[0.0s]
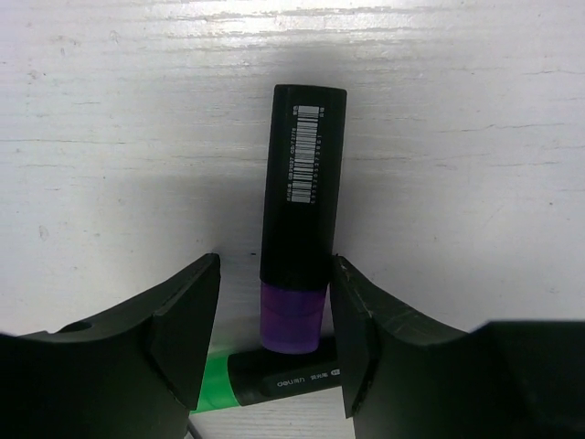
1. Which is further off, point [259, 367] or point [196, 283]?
Point [259, 367]
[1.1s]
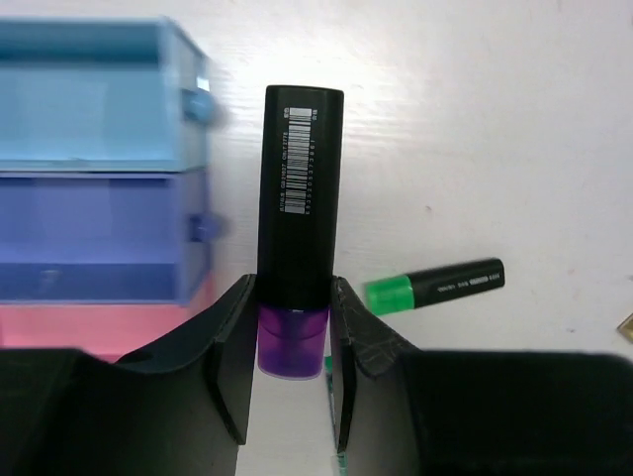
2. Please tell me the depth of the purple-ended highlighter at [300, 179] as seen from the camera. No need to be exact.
119 mm
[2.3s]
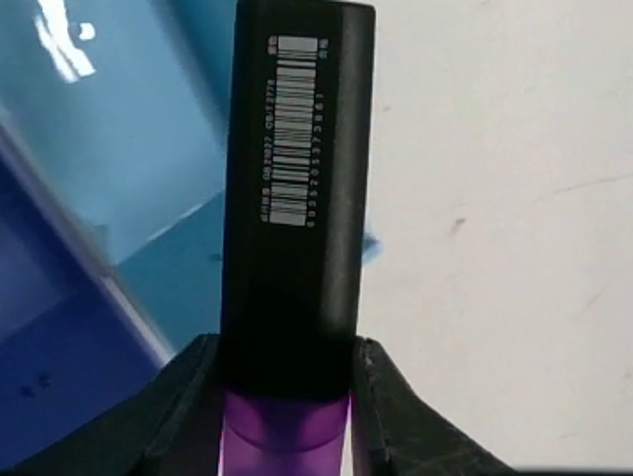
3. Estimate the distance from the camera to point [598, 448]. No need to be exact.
607 mm
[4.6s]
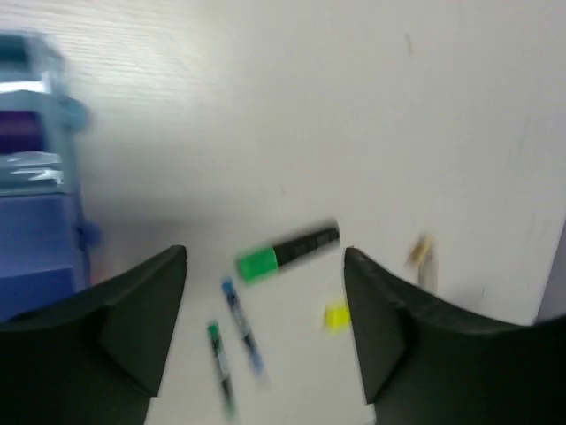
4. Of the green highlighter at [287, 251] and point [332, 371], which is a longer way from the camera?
Point [332, 371]
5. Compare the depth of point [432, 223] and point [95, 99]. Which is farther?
Point [432, 223]
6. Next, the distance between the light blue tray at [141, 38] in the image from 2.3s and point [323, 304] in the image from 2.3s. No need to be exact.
139 mm
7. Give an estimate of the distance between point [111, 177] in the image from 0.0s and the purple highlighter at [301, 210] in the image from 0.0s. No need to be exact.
77 mm
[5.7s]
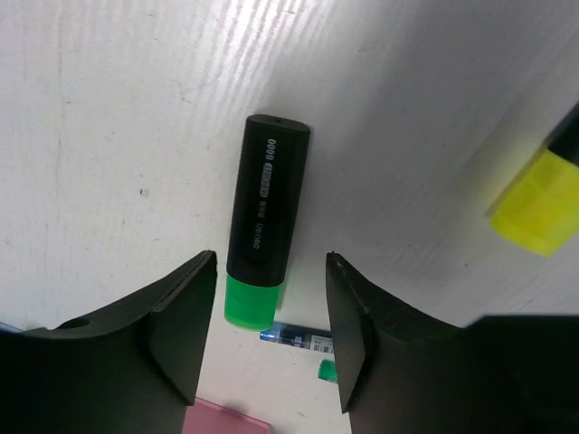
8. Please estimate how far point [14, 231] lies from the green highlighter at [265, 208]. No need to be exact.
153 mm
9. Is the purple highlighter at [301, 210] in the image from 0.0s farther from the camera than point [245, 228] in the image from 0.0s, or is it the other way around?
Point [245, 228] in the image from 0.0s
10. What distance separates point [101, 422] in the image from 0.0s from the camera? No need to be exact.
63 mm
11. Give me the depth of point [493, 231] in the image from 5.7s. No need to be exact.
143 mm
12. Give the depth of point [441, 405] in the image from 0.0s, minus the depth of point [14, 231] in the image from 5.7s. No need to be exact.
-147 mm
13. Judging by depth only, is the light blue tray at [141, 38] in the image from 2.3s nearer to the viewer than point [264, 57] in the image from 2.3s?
Nope
